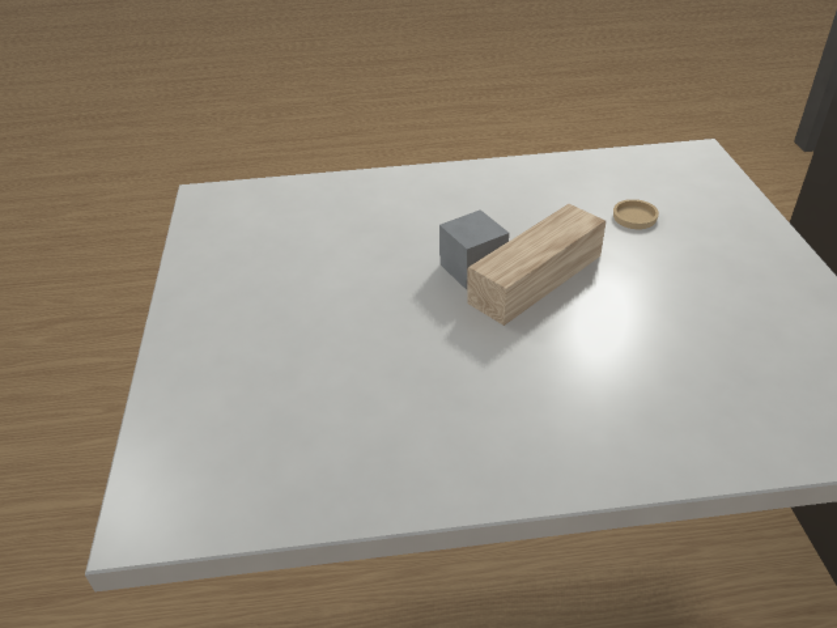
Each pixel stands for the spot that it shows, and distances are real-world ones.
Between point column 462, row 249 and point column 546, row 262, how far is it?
0.093 meters
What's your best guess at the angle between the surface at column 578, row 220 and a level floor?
0°
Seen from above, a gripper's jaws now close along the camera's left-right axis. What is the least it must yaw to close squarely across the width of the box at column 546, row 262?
48°
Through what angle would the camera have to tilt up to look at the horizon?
41°
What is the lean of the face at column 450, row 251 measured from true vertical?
0°
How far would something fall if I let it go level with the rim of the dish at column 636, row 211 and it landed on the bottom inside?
0.007 meters
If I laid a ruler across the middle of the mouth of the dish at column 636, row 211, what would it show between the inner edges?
0.048 meters
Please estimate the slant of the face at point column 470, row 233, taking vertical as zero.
90°
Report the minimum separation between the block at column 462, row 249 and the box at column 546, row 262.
0.005 meters
